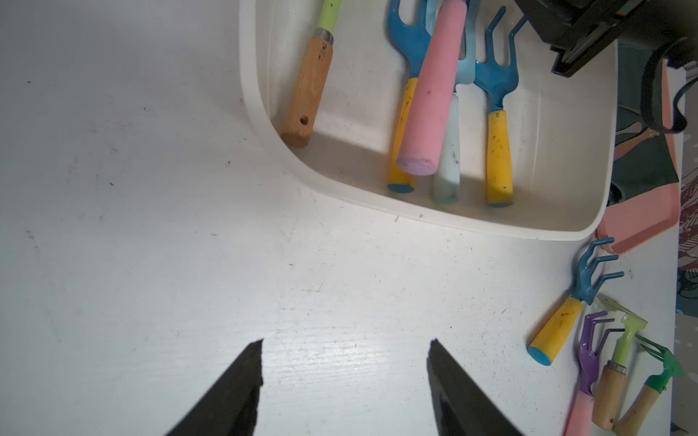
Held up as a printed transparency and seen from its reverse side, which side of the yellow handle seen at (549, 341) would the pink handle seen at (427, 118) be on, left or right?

right

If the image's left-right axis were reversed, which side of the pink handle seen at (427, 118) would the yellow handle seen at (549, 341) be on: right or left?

left

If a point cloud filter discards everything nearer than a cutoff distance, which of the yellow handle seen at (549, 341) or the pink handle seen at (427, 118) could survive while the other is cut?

the yellow handle

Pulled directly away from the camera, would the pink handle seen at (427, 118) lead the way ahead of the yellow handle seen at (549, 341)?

no

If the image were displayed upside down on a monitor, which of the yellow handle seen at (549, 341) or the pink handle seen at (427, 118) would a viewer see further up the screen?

the yellow handle

